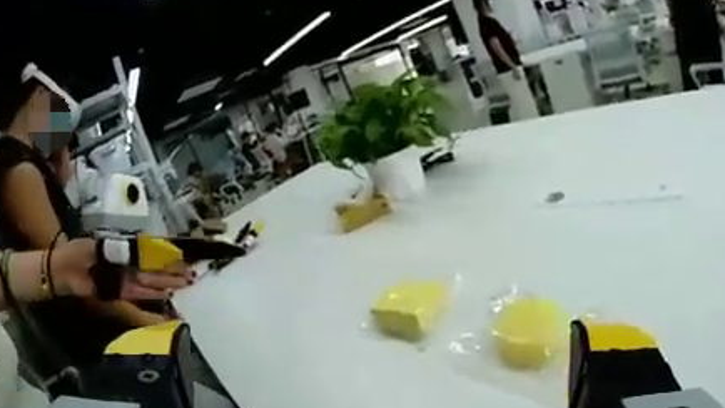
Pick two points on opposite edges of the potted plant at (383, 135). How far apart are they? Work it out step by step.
True span ≈ 28.2 cm
Edge pixels: (367, 168), (413, 75)
Apparent span = √((413 − 367)² + (168 − 75)²) = 104 px
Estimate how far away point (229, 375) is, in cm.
47.4
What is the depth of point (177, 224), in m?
2.144
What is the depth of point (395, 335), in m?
0.451
